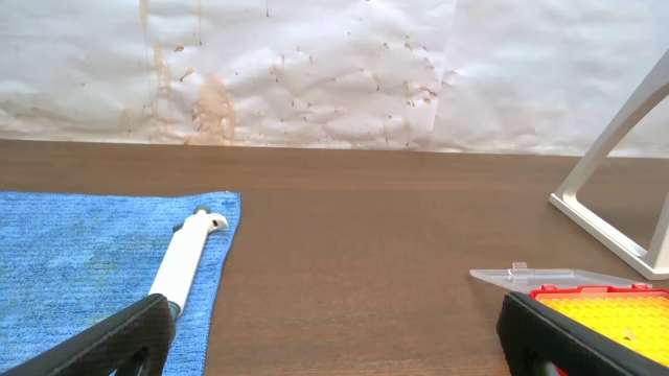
Counting only the direction the gripper points, the blue cloth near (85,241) is ahead of the jaw tips by 0.206 meters.
Relative to the jaws, the side-to-side position of the blue cloth is 0.271 meters left.
